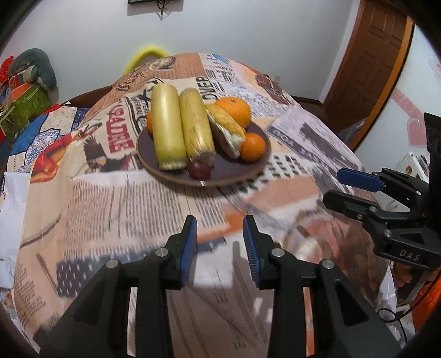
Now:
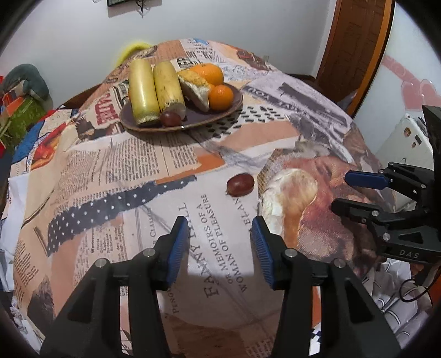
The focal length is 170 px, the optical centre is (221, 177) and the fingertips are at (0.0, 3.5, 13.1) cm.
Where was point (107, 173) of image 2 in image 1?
[127, 224]
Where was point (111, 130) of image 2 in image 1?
[127, 165]
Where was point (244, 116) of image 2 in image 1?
[271, 169]
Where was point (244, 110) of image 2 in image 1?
[271, 160]
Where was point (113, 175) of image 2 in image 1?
[135, 228]
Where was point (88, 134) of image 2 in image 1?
[99, 163]
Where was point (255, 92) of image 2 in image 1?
[280, 136]
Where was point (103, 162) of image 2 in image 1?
[121, 207]
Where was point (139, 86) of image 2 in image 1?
[165, 122]
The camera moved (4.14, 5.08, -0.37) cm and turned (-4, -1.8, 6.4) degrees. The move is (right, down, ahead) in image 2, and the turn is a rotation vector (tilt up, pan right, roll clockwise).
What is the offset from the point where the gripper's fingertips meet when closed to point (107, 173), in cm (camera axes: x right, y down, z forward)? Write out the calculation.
In image 1: (127, 224)
Lens distortion: too large to triangulate
Depth ≈ 15.9 cm
Right of the camera ≈ -12.7 cm
Down from the camera ≈ -0.5 cm
Offset = (right, down, depth) - fingertips = (-12.7, -0.5, 15.9) - (0.0, 3.5, 13.1) = (-12.7, -4.0, 2.8) cm
Between the fingers? no
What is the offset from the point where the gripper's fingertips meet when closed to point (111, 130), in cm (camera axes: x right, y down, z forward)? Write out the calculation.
In image 1: (127, 165)
Lens distortion: too large to triangulate
Depth ≈ 20.0 cm
Right of the camera ≈ -15.8 cm
Down from the camera ≈ -6.7 cm
Offset = (right, down, depth) - fingertips = (-15.8, -6.7, 20.0) - (0.0, 3.5, 13.1) = (-15.8, -10.2, 6.9) cm
Between the fingers? no
